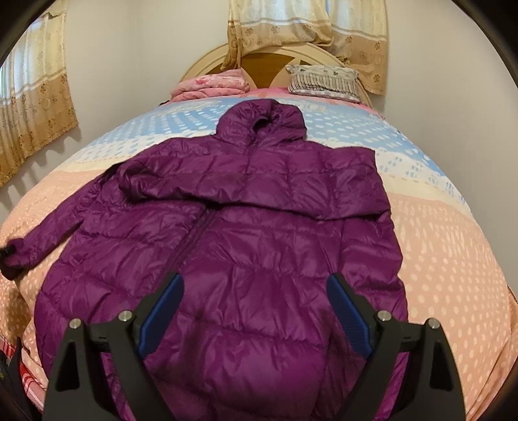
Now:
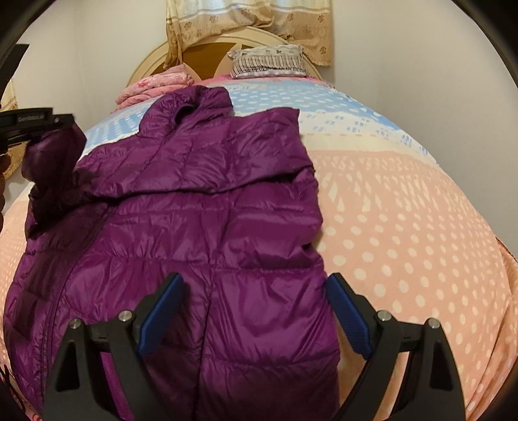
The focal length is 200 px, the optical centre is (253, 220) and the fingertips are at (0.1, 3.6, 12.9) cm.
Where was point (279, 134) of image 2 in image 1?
[369, 177]
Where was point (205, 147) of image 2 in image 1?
[303, 173]
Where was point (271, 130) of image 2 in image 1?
[363, 172]
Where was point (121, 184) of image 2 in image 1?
[225, 190]
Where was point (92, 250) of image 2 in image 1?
[201, 252]
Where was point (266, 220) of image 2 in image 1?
[370, 252]
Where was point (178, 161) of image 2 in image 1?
[281, 180]
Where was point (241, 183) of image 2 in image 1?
[342, 216]
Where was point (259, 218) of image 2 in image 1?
[365, 250]
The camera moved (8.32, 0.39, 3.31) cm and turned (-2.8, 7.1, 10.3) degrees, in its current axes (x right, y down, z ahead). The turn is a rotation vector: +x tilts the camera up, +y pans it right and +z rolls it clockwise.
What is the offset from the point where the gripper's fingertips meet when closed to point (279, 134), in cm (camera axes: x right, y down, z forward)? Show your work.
Same point in image 1: (369, 177)
Lens distortion: too large to triangulate
Estimated depth ≈ 21.7 cm
Right of the camera ≈ 3.0 cm
Down from the camera ≈ -10.0 cm
From the fingertips = (right, down, depth) - fingertips = (3.0, -10.0, 21.7) - (0.1, 3.6, 12.9) = (2.9, -13.6, 8.8) cm
Between the fingers? no
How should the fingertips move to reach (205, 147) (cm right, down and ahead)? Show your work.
Same point in image 1: (303, 173)
Lens distortion: too large to triangulate
Estimated depth ≈ 22.5 cm
Right of the camera ≈ -5.8 cm
Down from the camera ≈ -8.7 cm
From the fingertips = (right, down, depth) - fingertips = (-5.8, -8.7, 22.5) - (0.1, 3.6, 12.9) = (-5.9, -12.3, 9.6) cm
Between the fingers? no
